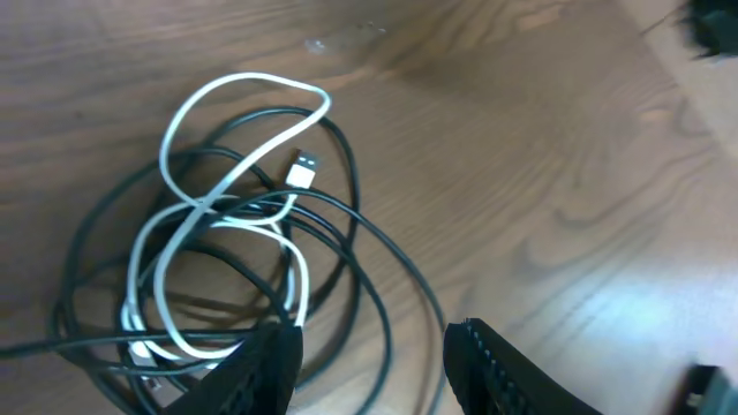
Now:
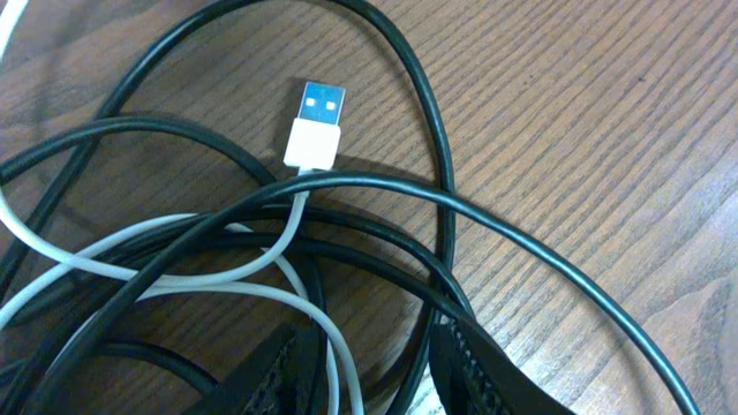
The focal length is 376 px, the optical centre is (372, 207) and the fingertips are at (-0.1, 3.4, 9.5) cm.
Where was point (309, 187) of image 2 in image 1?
[298, 192]
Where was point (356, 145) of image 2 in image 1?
[318, 184]
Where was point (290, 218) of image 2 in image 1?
[286, 204]
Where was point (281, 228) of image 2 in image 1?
[280, 208]
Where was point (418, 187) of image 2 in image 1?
[344, 207]
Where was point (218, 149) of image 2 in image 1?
[254, 171]
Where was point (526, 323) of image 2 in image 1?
[382, 282]
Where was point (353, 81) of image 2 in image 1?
[322, 156]
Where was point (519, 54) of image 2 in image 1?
[398, 164]
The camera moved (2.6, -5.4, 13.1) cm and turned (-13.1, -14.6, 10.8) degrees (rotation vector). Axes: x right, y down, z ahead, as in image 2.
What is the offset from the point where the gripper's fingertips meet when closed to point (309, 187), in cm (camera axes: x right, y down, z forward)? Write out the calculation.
Same point in image 1: (298, 192)
Lens distortion: small
Corrected for the turn = (298, 192) rotated by (13.1, 14.6, -10.8) degrees = (384, 110)
Parallax in y = 110 - 187 = -77 px
Pixels from centre = 110 - 207 = -97 px
Depth = (focal length * move down - pixels from centre * move ahead) / parallax = (376 * (-5.4) - (-97) * 13.1) / (-77) = (-2030.4 - (-1270.7)) / (-77) = -759.7 / (-77) = 9.9 cm
Right of the camera = (x - centre x) * depth / focal length = (309 - 372) * 9.9 / 376 = -1.7 cm
Down from the camera = (y - centre y) * depth / focal length = (187 - 207) * 9.9 / 376 = -0.5 cm
From the fingertips = (right, down, depth) - fingertips = (-1.7, -0.5, 9.9) - (-0.1, 3.4, 9.5) = (-1.6, -3.9, 0.4) cm
Between the fingers? no
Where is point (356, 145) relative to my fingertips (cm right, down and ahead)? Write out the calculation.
Same point in image 1: (318, 184)
Lens distortion: small
Corrected for the turn = (318, 184) rotated by (13.1, 14.6, -10.8) degrees = (402, 97)
Parallax in y = 97 - 145 = -48 px
Pixels from centre = 97 - 207 = -110 px
Depth = (focal length * move down - pixels from centre * move ahead) / parallax = (376 * (-5.4) - (-110) * 13.1) / (-48) = (-2030.4 - (-1441)) / (-48) = -589.4 / (-48) = 12.3 cm
Right of the camera = (x - centre x) * depth / focal length = (356 - 372) * 12.3 / 376 = -0.5 cm
Down from the camera = (y - centre y) * depth / focal length = (145 - 207) * 12.3 / 376 = -2.0 cm
From the fingertips = (right, down, depth) - fingertips = (-0.5, -2.0, 12.3) - (-0.1, 3.4, 9.5) = (-0.4, -5.4, 2.8) cm
Between the fingers? no
